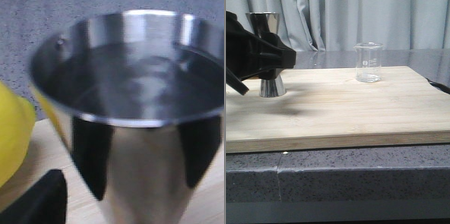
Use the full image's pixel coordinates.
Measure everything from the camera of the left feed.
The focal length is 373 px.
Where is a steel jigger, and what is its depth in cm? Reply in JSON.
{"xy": [145, 121], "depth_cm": 6.0}
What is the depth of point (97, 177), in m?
0.073
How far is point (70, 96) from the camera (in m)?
0.081
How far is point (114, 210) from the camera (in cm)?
8.2
